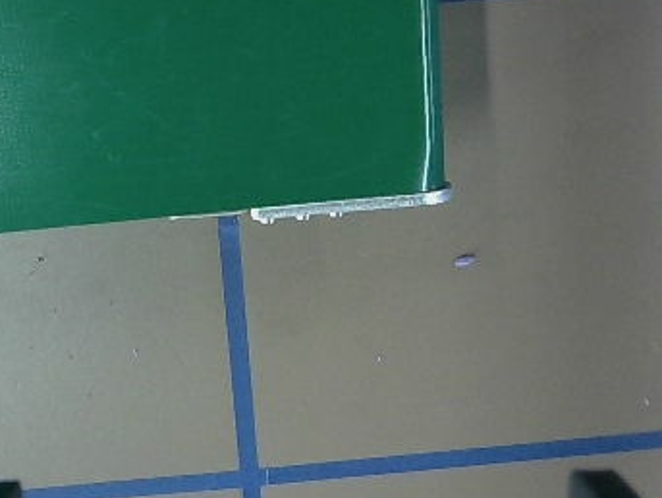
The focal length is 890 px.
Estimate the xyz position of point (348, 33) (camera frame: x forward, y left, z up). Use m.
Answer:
(0.338, -0.007, 0.082)

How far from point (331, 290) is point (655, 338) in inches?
6.53

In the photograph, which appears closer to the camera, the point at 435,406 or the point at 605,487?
the point at 605,487

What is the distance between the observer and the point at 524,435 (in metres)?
0.483

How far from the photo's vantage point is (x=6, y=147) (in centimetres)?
33.5

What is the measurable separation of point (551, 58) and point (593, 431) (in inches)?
7.69

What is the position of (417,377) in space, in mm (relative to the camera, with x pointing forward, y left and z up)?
(465, -43, -64)

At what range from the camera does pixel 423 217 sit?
17.25 inches

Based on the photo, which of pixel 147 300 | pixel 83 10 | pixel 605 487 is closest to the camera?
pixel 605 487

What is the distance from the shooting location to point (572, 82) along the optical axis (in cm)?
42.5

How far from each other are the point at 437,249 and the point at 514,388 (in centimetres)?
8.6

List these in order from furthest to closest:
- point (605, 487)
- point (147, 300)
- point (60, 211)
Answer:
point (147, 300) → point (60, 211) → point (605, 487)

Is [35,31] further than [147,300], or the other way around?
[147,300]

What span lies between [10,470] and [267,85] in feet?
0.827

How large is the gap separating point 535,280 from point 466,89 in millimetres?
103

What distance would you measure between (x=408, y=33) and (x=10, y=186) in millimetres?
166

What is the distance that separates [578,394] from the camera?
47.9 cm

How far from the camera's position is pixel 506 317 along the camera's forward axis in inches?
18.13

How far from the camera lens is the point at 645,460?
1.630ft

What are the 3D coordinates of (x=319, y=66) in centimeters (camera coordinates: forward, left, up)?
(34.1, 0.4, 7.0)

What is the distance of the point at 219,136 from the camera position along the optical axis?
343mm

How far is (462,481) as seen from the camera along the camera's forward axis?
1.599ft

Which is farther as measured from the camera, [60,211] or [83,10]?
[60,211]
